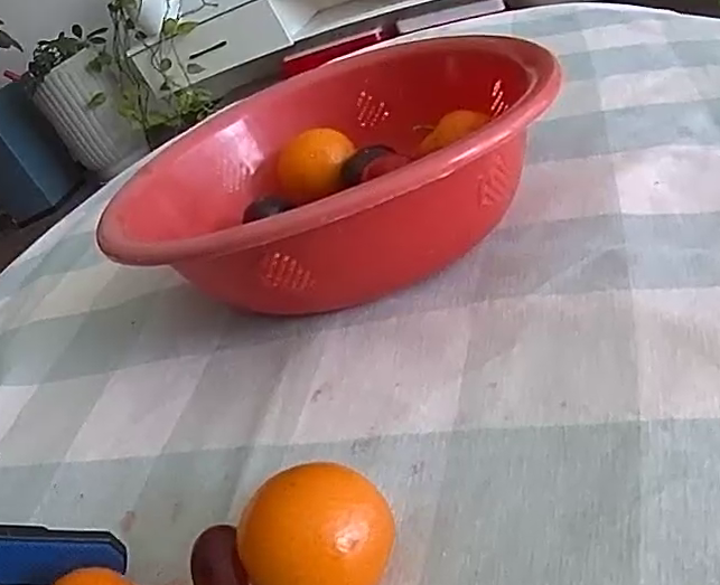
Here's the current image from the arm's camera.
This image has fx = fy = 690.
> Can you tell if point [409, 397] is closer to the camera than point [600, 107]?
Yes.
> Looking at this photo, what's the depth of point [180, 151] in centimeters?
I'd say 33.2 centimetres.
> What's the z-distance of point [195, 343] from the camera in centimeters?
It's about 28.3 centimetres away.
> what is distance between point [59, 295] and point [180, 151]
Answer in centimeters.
Close to 12.7 centimetres.
